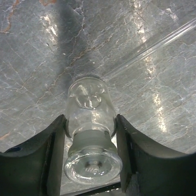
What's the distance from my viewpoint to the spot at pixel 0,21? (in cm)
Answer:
12.9 centimeters
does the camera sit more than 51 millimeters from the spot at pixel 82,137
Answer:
yes
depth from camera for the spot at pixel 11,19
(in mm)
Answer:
129 millimeters
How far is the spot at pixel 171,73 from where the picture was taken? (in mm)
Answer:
170 millimeters
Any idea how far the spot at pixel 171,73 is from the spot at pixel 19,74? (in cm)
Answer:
15.6 centimeters
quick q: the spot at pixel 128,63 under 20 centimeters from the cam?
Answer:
yes
